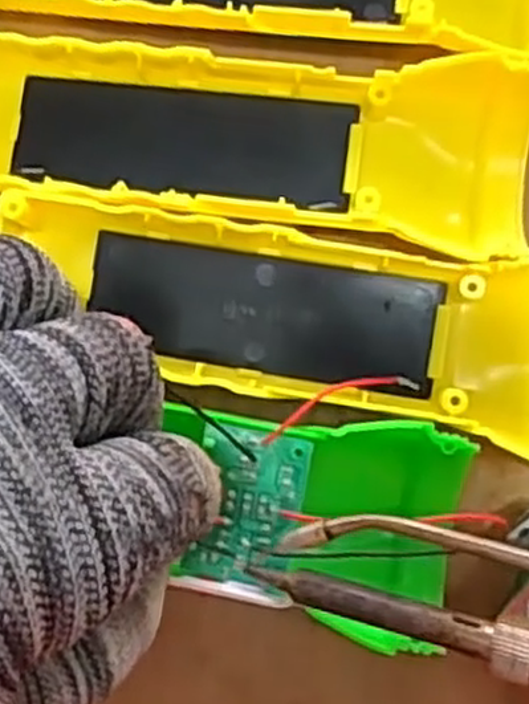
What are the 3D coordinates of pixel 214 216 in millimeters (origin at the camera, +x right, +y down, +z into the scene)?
(-13, -34, 238)

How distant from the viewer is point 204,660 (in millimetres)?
246

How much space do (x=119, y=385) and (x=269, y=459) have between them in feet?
0.21

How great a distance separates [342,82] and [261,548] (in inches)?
4.71

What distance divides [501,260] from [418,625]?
0.293 feet

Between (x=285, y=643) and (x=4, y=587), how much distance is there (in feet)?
0.43

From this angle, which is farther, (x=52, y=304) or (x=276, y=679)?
(x=276, y=679)

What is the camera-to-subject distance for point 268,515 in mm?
224

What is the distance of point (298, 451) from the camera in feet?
0.74

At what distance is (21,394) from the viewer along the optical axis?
0.488 feet

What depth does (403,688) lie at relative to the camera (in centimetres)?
24.6

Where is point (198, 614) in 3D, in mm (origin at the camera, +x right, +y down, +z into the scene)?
(-17, 68, 246)

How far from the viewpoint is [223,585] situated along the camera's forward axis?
0.727 ft

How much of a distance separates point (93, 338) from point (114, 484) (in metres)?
0.03

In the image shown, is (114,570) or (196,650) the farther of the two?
(196,650)

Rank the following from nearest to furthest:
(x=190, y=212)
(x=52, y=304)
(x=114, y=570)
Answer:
(x=114, y=570) < (x=52, y=304) < (x=190, y=212)

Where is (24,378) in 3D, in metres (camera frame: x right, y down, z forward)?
(-0.039, 0.004, 0.152)

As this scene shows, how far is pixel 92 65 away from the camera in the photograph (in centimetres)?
25.5

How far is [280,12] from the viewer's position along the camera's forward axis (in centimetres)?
24.7

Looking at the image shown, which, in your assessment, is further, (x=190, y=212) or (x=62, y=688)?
(x=190, y=212)

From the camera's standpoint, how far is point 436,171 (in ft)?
0.86

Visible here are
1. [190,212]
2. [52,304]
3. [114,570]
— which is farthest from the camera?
[190,212]

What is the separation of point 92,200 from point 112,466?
10.1cm
